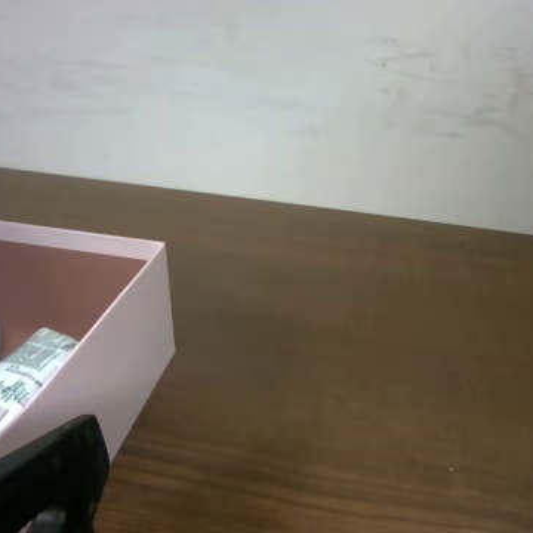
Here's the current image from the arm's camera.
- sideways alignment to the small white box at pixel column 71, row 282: left 7.3in
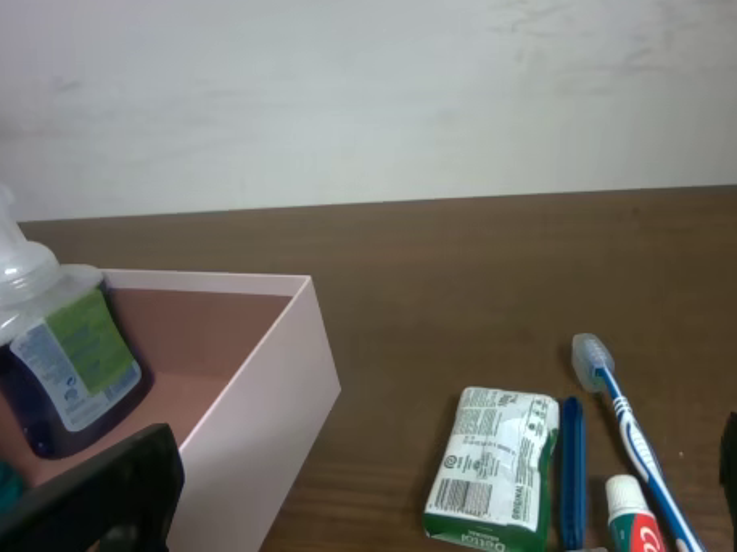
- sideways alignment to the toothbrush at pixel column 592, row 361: right 3.9in
